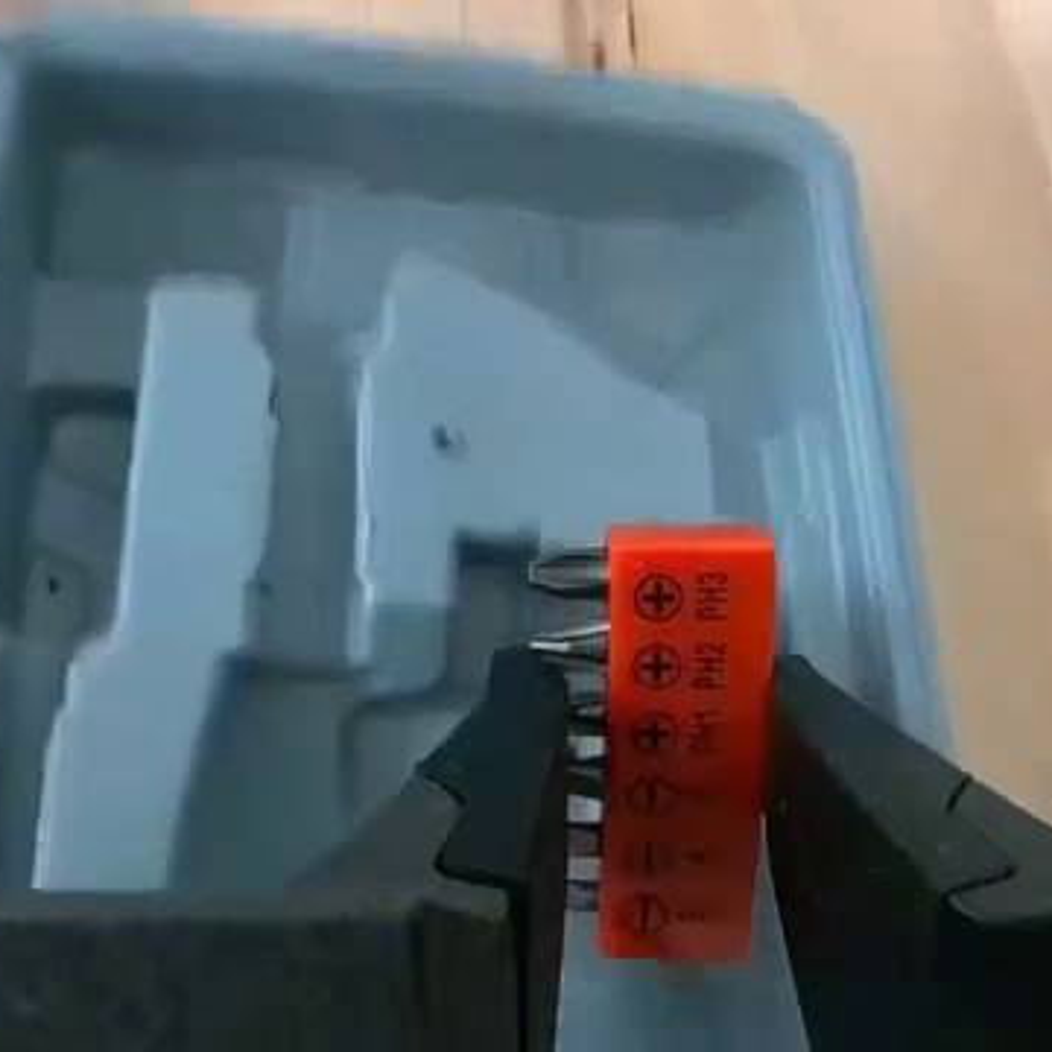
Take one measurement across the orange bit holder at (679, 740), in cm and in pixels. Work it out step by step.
Actual size ≈ 4.7 cm
Edge pixels: (683, 962), (694, 524)
Size in the image = √((694 - 683)² + (962 - 524)²) = 438 px
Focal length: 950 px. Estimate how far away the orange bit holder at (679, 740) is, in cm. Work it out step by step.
Depth = focal length · actual size / size in the image = 950 · 4.7 / 438 = 10.2 cm
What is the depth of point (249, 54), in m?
0.128
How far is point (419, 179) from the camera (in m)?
0.141
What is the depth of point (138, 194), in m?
0.132
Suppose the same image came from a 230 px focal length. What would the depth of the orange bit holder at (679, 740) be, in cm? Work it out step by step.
Depth = focal length · actual size / size in the image = 230 · 4.7 / 438 = 2.5 cm
